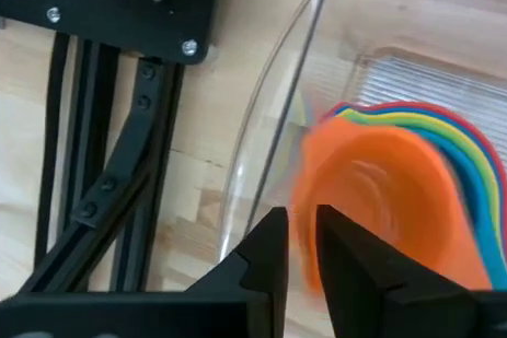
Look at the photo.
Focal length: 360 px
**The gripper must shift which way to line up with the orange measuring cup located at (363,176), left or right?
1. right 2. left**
1.

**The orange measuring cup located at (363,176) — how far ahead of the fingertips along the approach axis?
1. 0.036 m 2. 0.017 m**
1.

